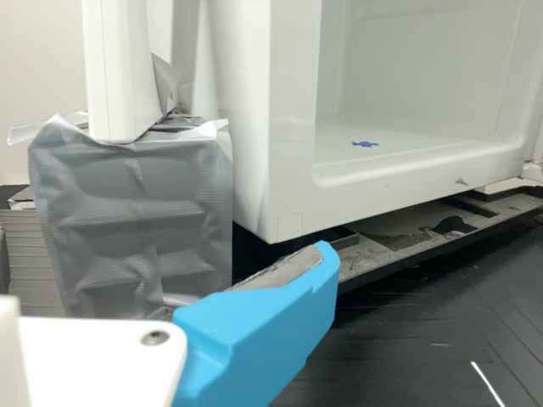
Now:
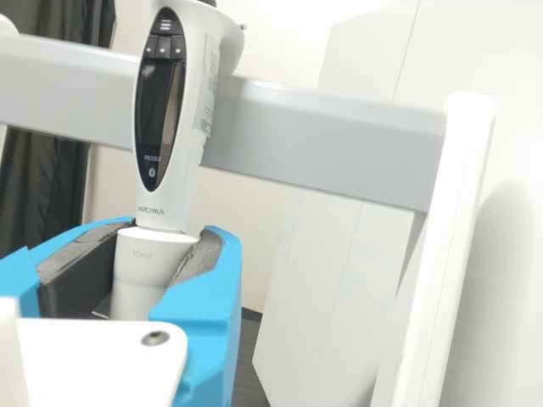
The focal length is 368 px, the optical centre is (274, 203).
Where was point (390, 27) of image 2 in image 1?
out of view
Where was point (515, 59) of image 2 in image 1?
out of view
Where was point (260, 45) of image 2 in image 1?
out of view
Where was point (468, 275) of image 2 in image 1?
out of view
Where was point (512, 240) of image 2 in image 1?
out of view
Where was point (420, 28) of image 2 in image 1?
out of view
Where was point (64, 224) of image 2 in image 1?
out of view
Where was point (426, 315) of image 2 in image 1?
out of view
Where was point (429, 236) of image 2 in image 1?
out of view
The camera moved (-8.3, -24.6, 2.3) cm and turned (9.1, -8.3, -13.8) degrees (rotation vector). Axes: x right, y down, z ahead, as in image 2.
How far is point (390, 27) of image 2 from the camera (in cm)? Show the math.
Match in image 1: out of view, so can't triangulate
Estimated depth ≈ 31.9 cm
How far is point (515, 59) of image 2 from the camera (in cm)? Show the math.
Match in image 1: out of view, so can't triangulate
Estimated depth ≈ 21.2 cm
